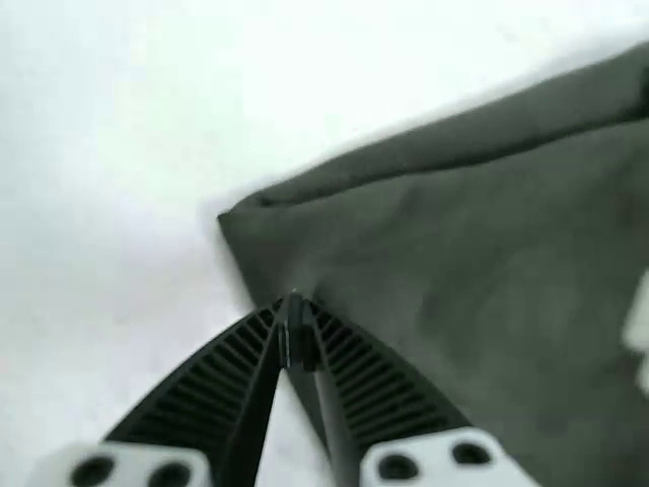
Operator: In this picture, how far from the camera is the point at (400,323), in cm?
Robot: Close to 16.5 cm.
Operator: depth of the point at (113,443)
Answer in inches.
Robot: Around 3.0 in.
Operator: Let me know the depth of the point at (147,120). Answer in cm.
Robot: I'd say 15.0 cm.
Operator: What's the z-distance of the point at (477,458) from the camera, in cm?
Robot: The depth is 7.7 cm.
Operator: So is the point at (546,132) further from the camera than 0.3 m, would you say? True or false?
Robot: False
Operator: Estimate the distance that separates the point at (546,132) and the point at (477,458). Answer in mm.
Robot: Estimated: 108 mm.
